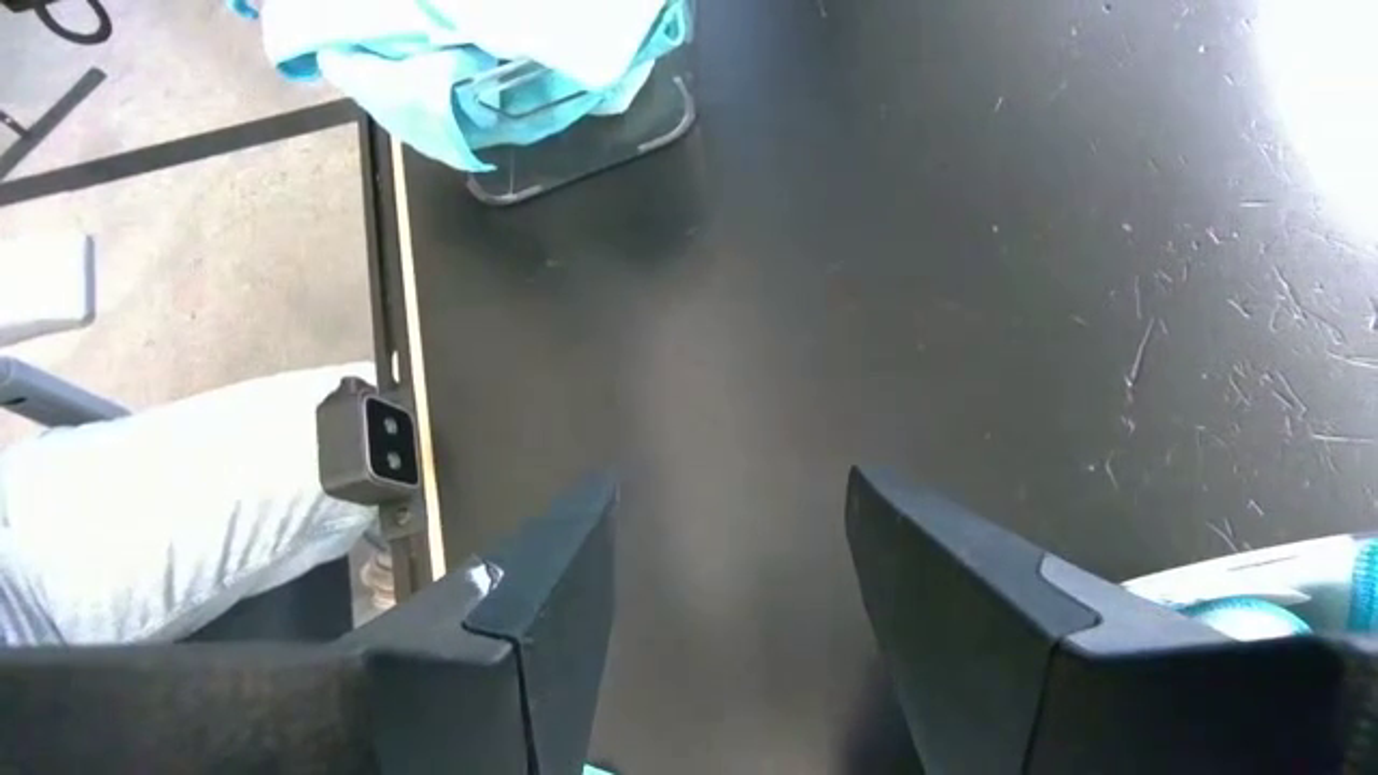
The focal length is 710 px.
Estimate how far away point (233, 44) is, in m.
1.655
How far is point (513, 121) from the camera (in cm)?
35.9
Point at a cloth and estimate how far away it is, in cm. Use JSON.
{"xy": [169, 513], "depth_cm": 57.7}
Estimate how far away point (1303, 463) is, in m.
0.319
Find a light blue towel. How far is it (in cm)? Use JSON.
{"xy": [395, 50], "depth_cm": 31.0}
